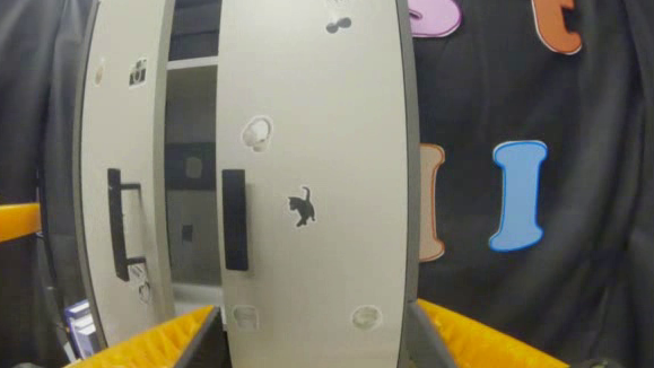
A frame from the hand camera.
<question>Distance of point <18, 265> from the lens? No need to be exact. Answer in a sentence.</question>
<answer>Measured from the camera, point <18, 265> is 64 cm away.</answer>
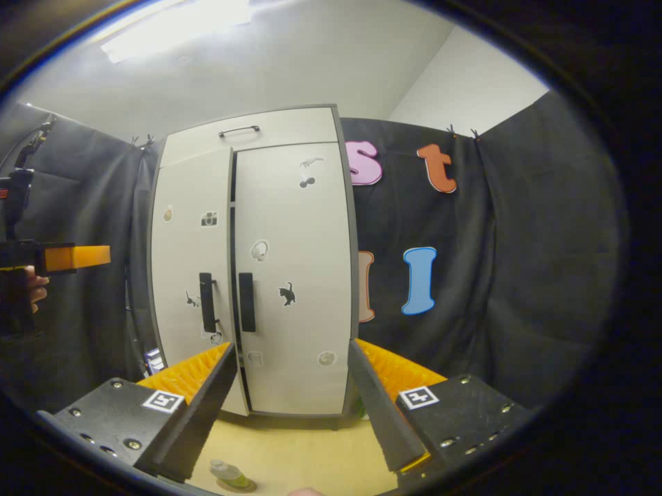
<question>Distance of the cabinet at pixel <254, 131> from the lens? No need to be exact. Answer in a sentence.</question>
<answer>Measured from the camera, the cabinet at pixel <254, 131> is 49 cm away.</answer>
